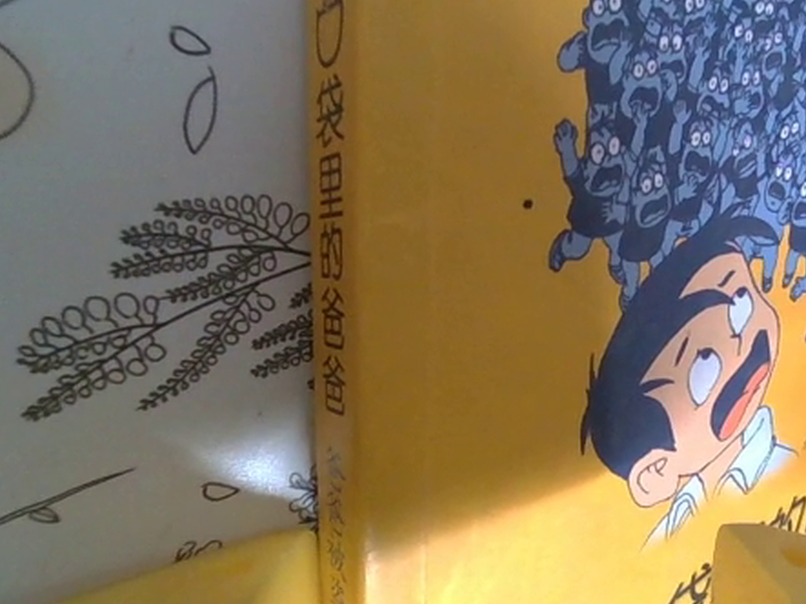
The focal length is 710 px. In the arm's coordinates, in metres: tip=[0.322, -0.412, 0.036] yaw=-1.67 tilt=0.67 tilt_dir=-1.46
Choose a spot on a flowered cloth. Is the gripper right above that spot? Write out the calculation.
Flowered cloth: at (102, 226)
Spot straight below the gripper: (515, 553)
Error right in the image ~ -0.039 m
Error up in the image ~ 0.047 m
Image right, in the arm's axes = (cos(yaw), sin(yaw)) = (cos(-1.67), sin(-1.67)) = (-0.099, -0.995)
Image up, in the arm's axes = (-sin(yaw), cos(yaw)) = (0.995, -0.099)
Move = error right * image right + error up * image up = -0.039 * (-0.099, -0.995) + 0.047 * (0.995, -0.099) = (0.051, 0.034) m
Target = tip + move = (0.322, -0.412) + (0.051, 0.034) = (0.373, -0.378) m
Distance to move = sqrt(0.051**2 + 0.034**2) = 0.061 m
Lined up (within 0.02 m)? 0.061 >= 0.02, so no
